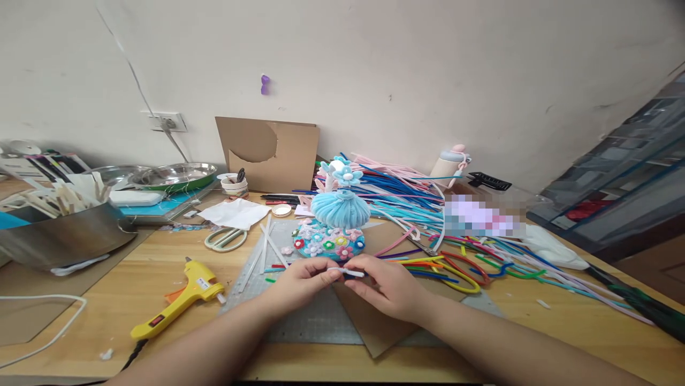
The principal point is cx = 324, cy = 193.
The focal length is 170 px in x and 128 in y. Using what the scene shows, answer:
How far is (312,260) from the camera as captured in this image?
0.815 feet

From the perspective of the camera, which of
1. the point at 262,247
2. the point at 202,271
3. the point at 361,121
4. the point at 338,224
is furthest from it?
the point at 361,121

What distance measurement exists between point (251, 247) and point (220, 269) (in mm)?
79

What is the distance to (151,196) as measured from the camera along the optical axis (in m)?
0.448

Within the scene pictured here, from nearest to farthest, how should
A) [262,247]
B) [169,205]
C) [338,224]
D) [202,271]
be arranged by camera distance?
1. [338,224]
2. [202,271]
3. [262,247]
4. [169,205]

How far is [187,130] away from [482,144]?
38.76 inches

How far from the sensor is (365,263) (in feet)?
0.748

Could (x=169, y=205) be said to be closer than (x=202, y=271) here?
No

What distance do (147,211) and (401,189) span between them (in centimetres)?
69.6

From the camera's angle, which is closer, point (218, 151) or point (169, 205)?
point (169, 205)

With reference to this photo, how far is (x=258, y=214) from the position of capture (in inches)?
18.70

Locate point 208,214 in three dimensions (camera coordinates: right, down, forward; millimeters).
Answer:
(-305, 75, 446)

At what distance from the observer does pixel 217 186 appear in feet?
1.996

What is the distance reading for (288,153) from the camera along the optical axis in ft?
1.772

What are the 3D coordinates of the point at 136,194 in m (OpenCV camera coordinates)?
(-0.493, 0.007, 0.445)

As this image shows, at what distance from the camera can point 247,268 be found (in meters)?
0.334

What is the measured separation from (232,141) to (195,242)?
0.396 m

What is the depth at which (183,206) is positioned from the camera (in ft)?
1.519

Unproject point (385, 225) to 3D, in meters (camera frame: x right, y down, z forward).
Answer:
(0.165, 0.117, 0.461)

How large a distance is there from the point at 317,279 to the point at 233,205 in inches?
15.07

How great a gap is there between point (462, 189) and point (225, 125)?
836mm

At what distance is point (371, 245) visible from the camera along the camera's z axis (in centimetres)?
39.5

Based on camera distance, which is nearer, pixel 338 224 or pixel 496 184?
pixel 338 224
